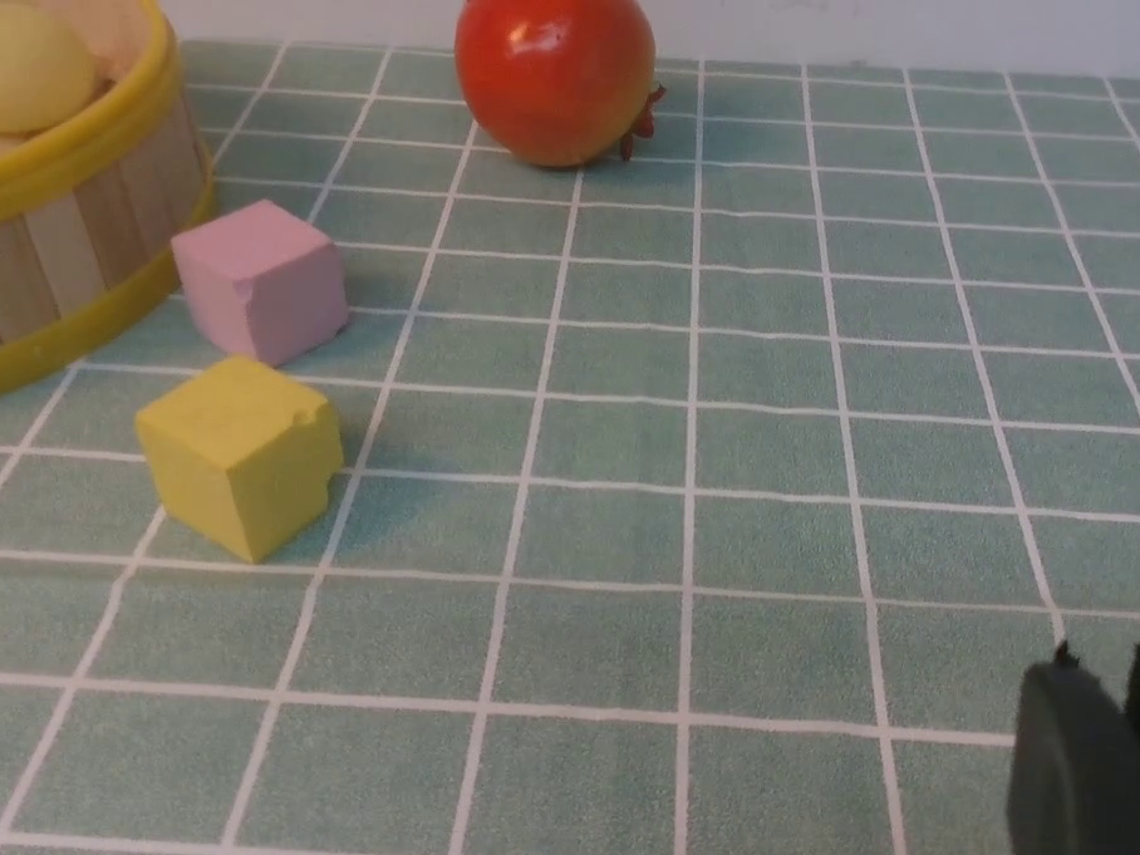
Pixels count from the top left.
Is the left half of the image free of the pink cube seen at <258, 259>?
no
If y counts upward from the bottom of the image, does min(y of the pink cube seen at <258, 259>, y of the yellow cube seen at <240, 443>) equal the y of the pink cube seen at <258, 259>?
no
